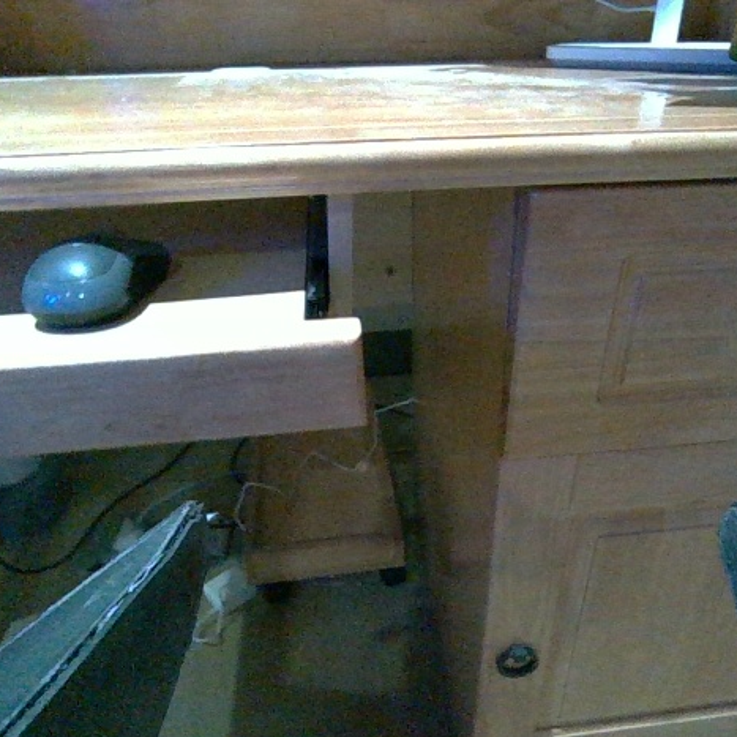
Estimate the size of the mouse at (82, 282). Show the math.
Actual span ≈ 6.9 cm
Edges: (23, 286), (165, 278)
Apparent span = √((165 - 23)² + (286 - 278)²) = 142 px
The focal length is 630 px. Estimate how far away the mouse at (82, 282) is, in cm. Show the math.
Depth = focal length · actual span / apparent span = 630 · 6.9 / 142 = 30.6 cm
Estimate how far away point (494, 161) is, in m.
0.332
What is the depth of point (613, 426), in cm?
44.9
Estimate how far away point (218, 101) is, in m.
0.461
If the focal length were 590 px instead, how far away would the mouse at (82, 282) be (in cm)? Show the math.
Depth = focal length · actual span / apparent span = 590 · 6.9 / 142 = 28.7 cm
